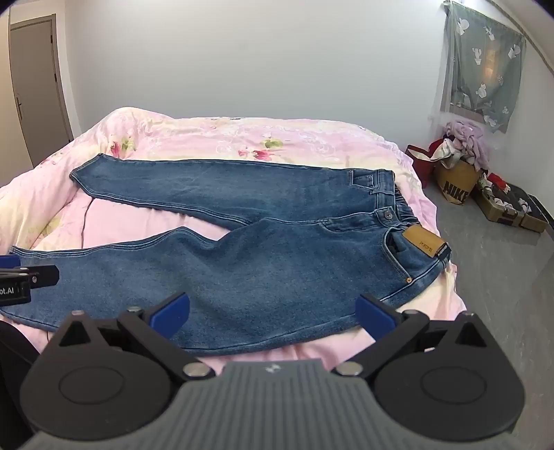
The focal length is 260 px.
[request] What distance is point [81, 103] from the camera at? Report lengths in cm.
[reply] 212.0 centimeters
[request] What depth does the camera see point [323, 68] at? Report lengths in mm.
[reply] 1743 millimeters
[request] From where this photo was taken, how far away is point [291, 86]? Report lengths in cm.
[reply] 187.3 centimeters
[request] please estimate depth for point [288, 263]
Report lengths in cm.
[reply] 44.3 centimeters
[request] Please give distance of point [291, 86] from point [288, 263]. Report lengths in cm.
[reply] 190.5 centimeters
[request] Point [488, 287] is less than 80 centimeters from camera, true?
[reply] No
